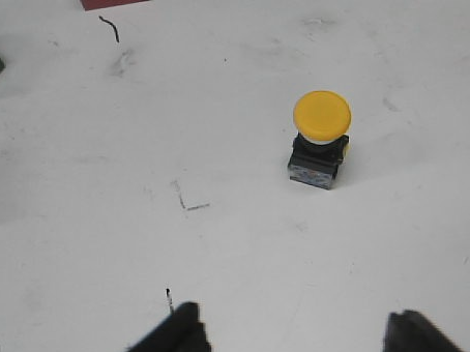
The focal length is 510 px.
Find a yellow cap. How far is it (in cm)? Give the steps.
Position in the image: (321, 114)
Opposite edges: (294, 115), (350, 115)
Apparent size = 350 - 294 = 56 px
True size ≈ 3.6 cm
Distance = focal length * true size / apparent size = 510 * 3.6 / 56 = 32.8 cm
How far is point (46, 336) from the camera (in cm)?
33.8
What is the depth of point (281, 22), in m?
0.46
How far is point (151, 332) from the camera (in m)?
0.10
